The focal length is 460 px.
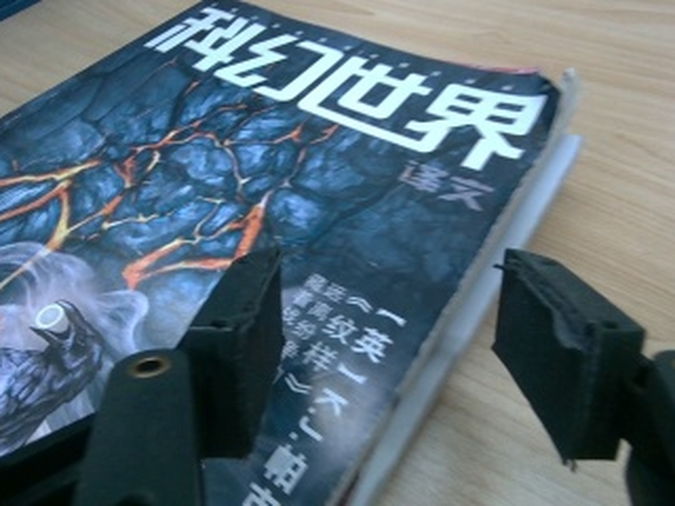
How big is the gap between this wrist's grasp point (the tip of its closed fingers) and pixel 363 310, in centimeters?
1.1

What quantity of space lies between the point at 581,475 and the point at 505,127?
0.345 ft

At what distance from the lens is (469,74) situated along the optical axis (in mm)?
171

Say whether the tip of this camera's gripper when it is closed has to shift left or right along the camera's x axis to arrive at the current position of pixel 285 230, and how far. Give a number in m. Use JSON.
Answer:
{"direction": "left", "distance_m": 0.027}

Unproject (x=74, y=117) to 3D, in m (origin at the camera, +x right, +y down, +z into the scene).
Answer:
(-0.100, -0.052, 0.177)

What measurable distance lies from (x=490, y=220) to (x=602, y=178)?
8.6 cm

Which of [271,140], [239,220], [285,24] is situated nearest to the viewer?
[239,220]

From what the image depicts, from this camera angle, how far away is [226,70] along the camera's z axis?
18.8 cm

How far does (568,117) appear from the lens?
0.155m

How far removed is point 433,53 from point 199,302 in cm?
19.1

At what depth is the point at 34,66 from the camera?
0.872 feet

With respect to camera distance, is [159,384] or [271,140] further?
[271,140]

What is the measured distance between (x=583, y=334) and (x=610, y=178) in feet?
0.462

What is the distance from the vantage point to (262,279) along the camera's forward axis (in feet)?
0.278

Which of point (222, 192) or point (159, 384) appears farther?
point (222, 192)

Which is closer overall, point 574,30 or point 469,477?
point 469,477

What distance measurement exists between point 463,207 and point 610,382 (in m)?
0.073

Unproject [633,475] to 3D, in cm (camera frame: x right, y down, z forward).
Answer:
(4.3, 3.2, 6.5)

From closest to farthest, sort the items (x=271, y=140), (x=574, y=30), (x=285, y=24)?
1. (x=271, y=140)
2. (x=285, y=24)
3. (x=574, y=30)

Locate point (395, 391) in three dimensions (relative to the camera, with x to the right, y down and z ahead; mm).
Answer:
(13, 31, 102)

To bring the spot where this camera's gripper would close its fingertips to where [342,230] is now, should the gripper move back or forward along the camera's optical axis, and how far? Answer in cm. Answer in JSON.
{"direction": "forward", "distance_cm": 2.1}

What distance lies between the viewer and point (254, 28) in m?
0.207

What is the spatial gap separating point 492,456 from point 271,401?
0.065 meters

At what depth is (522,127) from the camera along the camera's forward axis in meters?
0.147

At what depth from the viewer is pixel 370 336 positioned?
11.1 centimetres

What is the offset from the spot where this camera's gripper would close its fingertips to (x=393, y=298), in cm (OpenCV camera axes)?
(0.2, 0.5, 0.5)

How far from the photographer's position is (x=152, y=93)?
7.18 inches
